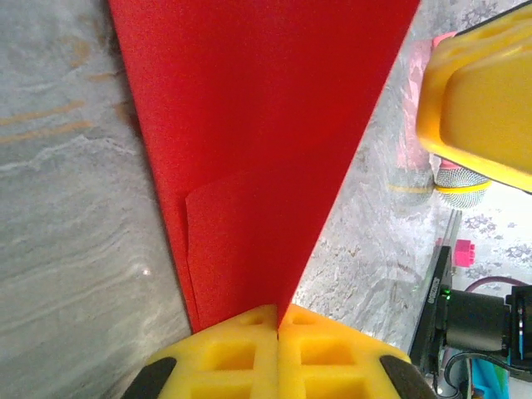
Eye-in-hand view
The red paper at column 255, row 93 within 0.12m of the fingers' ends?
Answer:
Yep.
